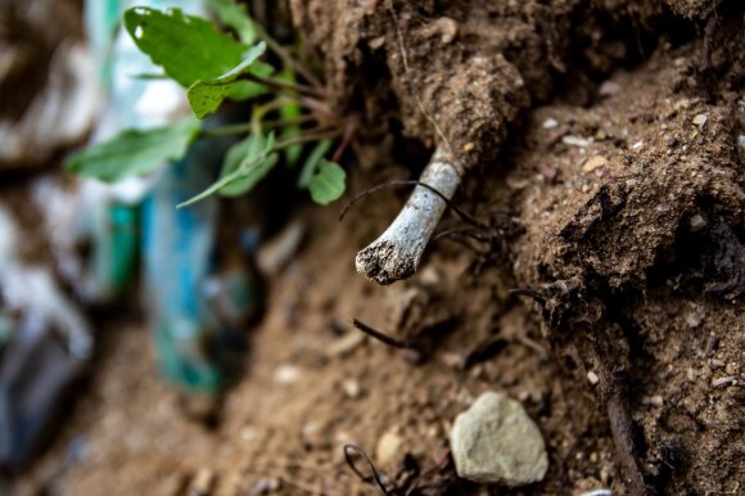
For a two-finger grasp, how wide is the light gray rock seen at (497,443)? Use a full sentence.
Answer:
Width-wise, the light gray rock seen at (497,443) comes in at 3.6 cm.
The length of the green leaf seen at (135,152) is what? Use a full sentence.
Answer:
Tip to tip, the green leaf seen at (135,152) measures about 5.6 cm.
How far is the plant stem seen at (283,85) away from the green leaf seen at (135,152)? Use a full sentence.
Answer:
A straight line from the plant stem seen at (283,85) to the green leaf seen at (135,152) would be 7.8 cm long.
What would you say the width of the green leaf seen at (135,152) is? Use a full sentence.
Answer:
A grasp on the green leaf seen at (135,152) requires a jaw opening of about 1.9 cm.
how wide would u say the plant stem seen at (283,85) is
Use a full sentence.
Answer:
The plant stem seen at (283,85) has a width of 0.4 cm.
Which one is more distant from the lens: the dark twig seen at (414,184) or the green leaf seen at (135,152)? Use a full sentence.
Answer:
In terms of distance to the camera, between the dark twig seen at (414,184) and the green leaf seen at (135,152) the larger belongs to the green leaf.
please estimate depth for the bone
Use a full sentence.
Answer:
In this image, the depth of the bone is roughly 33.1 cm.
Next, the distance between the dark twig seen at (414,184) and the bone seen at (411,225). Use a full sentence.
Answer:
The 3D distance between the dark twig seen at (414,184) and the bone seen at (411,225) comes to 3.0 cm.
